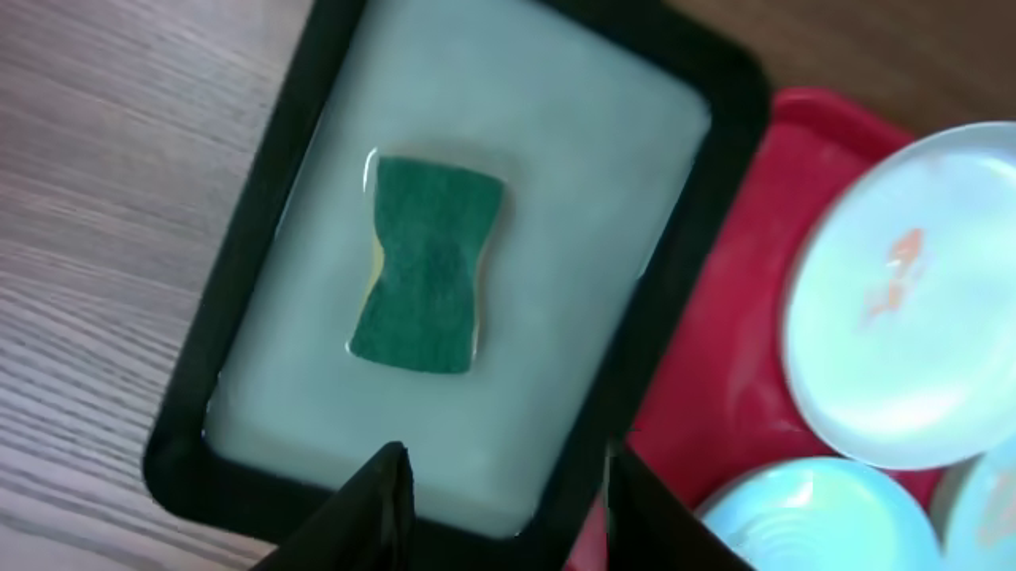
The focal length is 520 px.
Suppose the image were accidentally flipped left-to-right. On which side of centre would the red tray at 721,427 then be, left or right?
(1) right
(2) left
(2) left
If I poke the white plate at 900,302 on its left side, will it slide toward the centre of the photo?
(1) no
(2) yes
(1) no
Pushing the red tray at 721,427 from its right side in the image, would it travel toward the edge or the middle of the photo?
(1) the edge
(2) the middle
(2) the middle
